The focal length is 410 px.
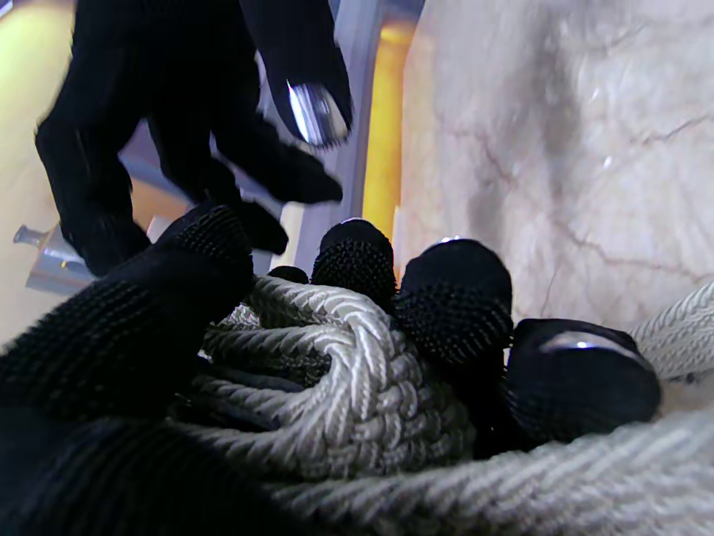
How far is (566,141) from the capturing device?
266mm

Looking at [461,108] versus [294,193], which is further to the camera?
[461,108]

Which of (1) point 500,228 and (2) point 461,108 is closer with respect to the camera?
(1) point 500,228

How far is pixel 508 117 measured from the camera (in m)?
0.350

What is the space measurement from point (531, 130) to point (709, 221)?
0.168m

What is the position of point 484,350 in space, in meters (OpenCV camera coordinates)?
(0.024, 0.015, 0.076)

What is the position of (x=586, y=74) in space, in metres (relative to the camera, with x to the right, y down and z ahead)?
(0.142, -0.119, 0.260)

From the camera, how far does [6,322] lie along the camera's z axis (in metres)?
0.372

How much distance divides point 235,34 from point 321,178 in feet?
0.265

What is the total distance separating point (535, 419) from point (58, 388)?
0.073m

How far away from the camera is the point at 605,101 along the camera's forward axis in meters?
0.238

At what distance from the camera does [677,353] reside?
16.2 centimetres

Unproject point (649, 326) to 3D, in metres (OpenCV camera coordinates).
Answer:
(0.125, 0.025, 0.177)

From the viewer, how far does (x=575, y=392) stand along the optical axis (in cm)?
6.6

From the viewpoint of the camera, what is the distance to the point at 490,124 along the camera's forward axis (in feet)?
1.260

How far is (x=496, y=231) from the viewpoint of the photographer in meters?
0.334

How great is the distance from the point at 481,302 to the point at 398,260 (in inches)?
20.51

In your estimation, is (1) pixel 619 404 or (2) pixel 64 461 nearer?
(2) pixel 64 461

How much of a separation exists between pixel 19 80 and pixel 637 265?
27.45 inches

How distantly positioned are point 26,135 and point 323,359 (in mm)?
584

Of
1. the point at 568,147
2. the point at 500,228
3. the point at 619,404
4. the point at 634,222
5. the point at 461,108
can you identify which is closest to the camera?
the point at 619,404

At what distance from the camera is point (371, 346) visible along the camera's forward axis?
0.077 meters

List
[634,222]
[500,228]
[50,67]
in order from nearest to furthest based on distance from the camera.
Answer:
[634,222]
[500,228]
[50,67]
